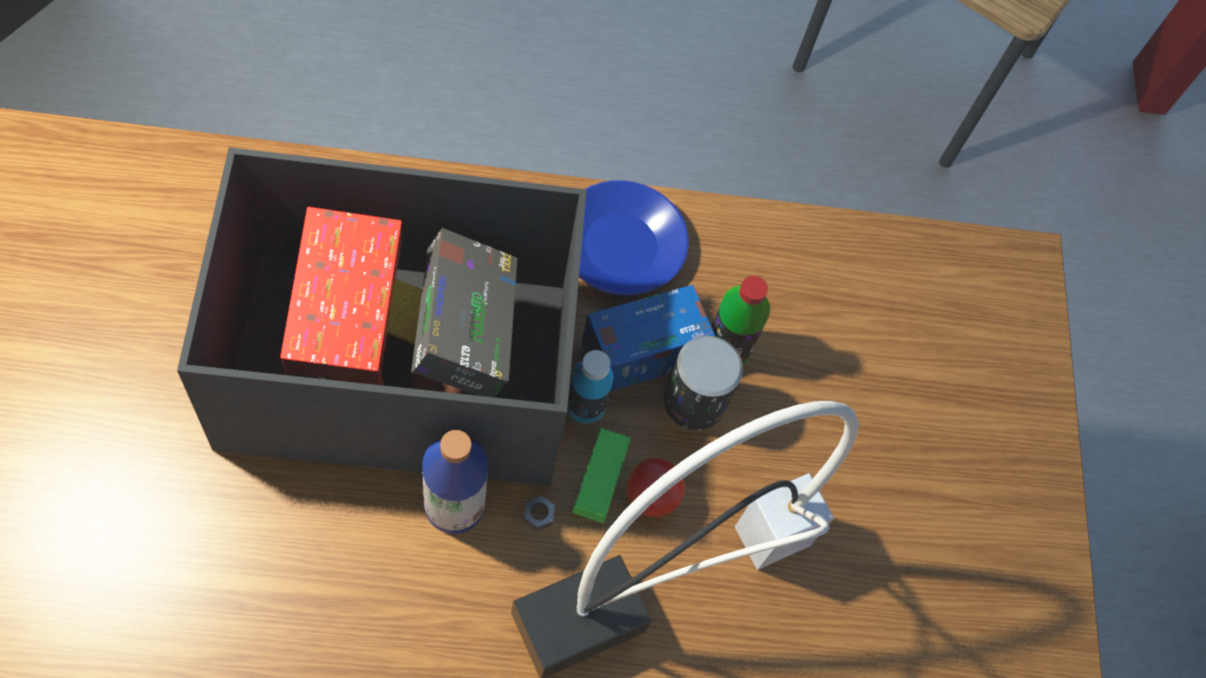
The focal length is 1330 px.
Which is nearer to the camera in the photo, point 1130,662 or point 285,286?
point 285,286

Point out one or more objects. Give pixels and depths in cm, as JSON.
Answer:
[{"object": "box", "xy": [646, 334], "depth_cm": 151.7}]

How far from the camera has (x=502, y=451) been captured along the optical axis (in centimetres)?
142.1

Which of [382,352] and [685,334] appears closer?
[382,352]

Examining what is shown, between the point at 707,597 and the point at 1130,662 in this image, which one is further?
the point at 1130,662

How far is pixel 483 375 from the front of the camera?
1375 mm

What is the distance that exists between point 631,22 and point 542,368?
154.1cm

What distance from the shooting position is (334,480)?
1.48 metres

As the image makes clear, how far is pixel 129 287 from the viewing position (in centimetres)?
155.8

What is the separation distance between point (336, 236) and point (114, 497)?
38.1 cm

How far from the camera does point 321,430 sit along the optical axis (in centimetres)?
140.3

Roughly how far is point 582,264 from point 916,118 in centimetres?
149.8

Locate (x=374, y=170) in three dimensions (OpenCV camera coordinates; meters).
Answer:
(-0.242, -0.178, 1.408)

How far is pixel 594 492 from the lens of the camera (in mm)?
1484

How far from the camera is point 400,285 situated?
146.2 centimetres

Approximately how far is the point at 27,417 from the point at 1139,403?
206.6 cm

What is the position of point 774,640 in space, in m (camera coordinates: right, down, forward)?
(0.188, 0.332, 1.459)

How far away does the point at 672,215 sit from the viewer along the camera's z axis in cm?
165.6
